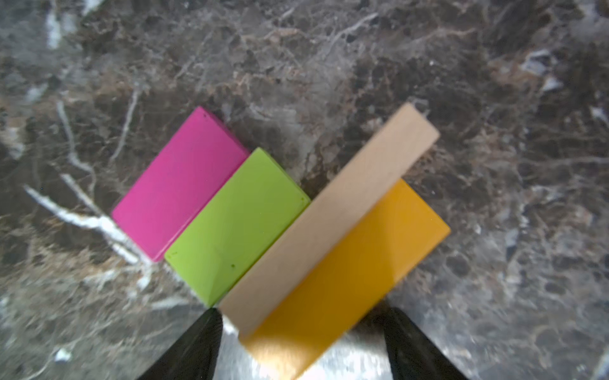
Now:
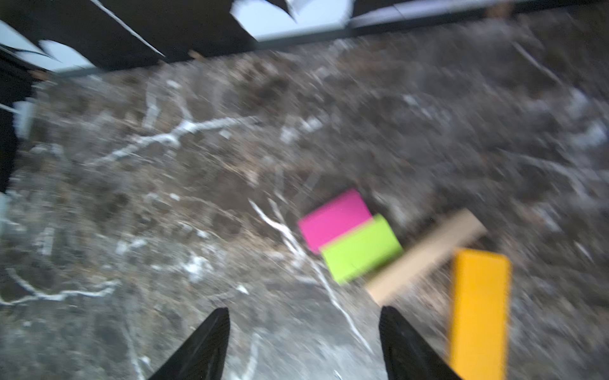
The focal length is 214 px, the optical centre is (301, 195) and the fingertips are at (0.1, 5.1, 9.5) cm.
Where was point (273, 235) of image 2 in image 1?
[92, 242]
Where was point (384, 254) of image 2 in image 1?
[282, 222]
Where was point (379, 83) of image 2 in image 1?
out of view
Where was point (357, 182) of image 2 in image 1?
[215, 95]
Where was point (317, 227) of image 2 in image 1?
[144, 207]
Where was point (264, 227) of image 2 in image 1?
[70, 233]
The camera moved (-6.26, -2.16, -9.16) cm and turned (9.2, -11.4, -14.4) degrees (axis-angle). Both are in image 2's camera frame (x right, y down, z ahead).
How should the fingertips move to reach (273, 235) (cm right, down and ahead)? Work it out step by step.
Match in image 1: (92, 242)
Lens distortion: small
Corrected for the turn = (92, 242) rotated by (-9.2, 11.4, 14.4) degrees = (150, 226)
Parallax in x = 150 - 273 = -123 px
Pixels from centre = 150 - 301 = -151 px
Depth = (focal length * move right - pixels from centre * move ahead) / parallax = (214 * (-6.26) - (-151) * (-9.16)) / (-123) = (-1339.64 - 1383.16) / (-123) = -2722.8 / (-123) = 22.1 cm
Right of the camera ~ -2.8 cm
Down from the camera ~ 3.8 cm
Offset = (right, down, depth) - fingertips = (-2.8, 3.8, 22.1) - (0.1, 5.1, 9.5) = (-2.9, -1.3, 12.6) cm
Is that point where the fingertips would close? no
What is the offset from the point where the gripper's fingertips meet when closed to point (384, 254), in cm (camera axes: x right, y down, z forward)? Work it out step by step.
Match in image 1: (282, 222)
Lens distortion: small
Corrected for the turn = (282, 222) rotated by (-9.2, 11.4, 14.4) degrees = (314, 257)
Parallax in x = 314 - 384 = -70 px
Pixels from centre = 314 - 301 = 13 px
Depth = (focal length * move right - pixels from centre * move ahead) / parallax = (214 * (-6.26) - 13 * (-9.16)) / (-70) = (-1339.64 - (-119.08)) / (-70) = -1220.56 / (-70) = 17.4 cm
Right of the camera ~ 6.8 cm
Down from the camera ~ 4.5 cm
Offset = (right, down, depth) - fingertips = (6.8, 4.5, 17.4) - (0.1, 5.1, 9.5) = (6.7, -0.6, 7.9) cm
Is that point where the fingertips would close? no
